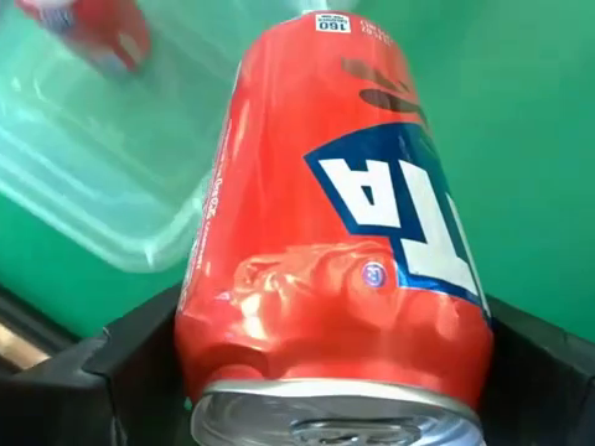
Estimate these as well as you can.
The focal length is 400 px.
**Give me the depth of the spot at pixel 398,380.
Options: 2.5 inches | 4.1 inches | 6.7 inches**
2.5 inches

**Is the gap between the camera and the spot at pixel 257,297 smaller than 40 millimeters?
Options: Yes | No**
No

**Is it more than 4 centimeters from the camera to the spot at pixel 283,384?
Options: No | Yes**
Yes

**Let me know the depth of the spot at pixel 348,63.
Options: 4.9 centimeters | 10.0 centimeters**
10.0 centimeters

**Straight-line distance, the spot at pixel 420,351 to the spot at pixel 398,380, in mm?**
6 millimeters

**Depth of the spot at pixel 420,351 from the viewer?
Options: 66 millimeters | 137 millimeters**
66 millimeters

